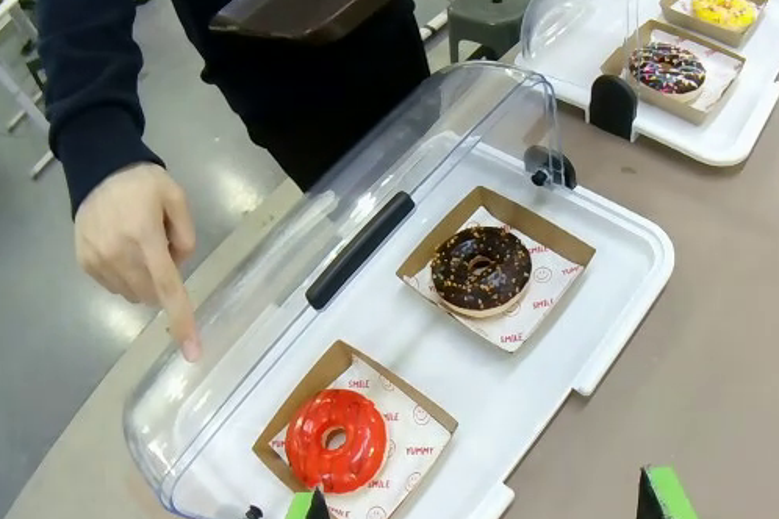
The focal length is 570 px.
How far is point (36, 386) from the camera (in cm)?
171.7
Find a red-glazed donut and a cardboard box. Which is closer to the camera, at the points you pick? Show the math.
Red-glazed donut: pixel (343, 468), depth ~ 44.9 cm
Cardboard box: pixel (732, 38), depth ~ 62.9 cm
Compare the depths: 44.9 < 62.9
Closer to the camera: red-glazed donut
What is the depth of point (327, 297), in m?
0.339
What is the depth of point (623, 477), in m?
0.448
